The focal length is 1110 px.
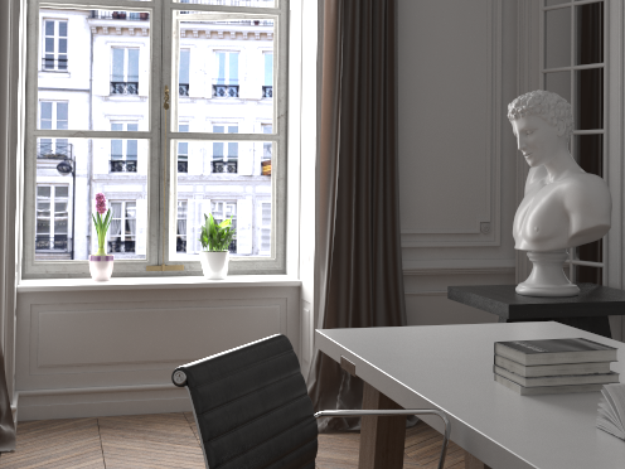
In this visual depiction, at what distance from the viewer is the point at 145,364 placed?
6090mm

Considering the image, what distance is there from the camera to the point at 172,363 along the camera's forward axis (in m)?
6.12

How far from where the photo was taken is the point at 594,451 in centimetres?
220

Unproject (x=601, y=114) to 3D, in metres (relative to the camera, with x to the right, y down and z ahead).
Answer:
(1.45, -0.60, 5.45)

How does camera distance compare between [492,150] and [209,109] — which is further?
[209,109]

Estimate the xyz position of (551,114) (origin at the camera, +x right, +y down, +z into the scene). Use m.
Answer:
(1.06, -0.53, 4.87)

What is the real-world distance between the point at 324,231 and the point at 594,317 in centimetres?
148

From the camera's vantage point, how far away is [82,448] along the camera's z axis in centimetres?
537

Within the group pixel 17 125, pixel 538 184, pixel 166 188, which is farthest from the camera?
pixel 166 188

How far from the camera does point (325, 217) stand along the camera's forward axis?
19.0ft

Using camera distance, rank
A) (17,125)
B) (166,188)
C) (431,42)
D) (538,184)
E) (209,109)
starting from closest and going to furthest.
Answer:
1. (538,184)
2. (17,125)
3. (431,42)
4. (166,188)
5. (209,109)

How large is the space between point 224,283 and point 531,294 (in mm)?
1870

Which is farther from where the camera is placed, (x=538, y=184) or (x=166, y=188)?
(x=166, y=188)

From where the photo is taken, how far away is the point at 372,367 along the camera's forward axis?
3.19 m

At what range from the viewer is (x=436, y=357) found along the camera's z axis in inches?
130

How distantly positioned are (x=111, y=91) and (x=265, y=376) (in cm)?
700

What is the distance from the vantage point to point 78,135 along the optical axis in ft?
20.5

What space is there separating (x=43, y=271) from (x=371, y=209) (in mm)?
1837

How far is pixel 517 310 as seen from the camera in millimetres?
4615

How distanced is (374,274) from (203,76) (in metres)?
3.95

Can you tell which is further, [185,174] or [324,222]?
[185,174]

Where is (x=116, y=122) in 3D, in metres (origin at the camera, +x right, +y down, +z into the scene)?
(-1.58, -0.91, 9.13)

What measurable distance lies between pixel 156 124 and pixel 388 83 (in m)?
1.38
